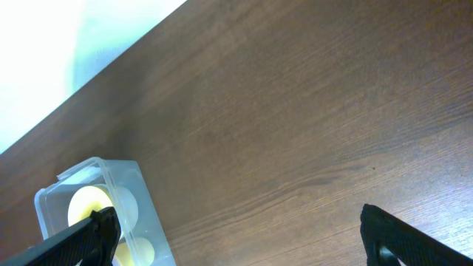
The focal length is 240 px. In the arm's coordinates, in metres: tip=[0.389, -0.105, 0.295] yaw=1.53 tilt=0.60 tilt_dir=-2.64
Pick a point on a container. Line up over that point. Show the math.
Container: at (115, 174)
Where the gripper would land: (299, 168)
Error right in the image ≈ -0.303 m
Error up in the image ≈ -0.015 m
Image right, in the arm's axes = (cos(yaw), sin(yaw)) = (cos(1.53), sin(1.53)) = (0.041, 0.999)
Image up, in the arm's axes = (-sin(yaw), cos(yaw)) = (-0.999, 0.041)
Move = error right × image right + error up × image up = -0.303 × (0.041, 0.999) + (-0.015) × (-0.999, 0.041) = (0.003, -0.303) m
New position = tip + move = (0.389, -0.105) + (0.003, -0.303) = (0.392, -0.408) m
Distance to move = √(0.003² + (-0.303)²) = 0.303 m
Lined up already (within 0.02 m)? 0.303 ≥ 0.02, so no
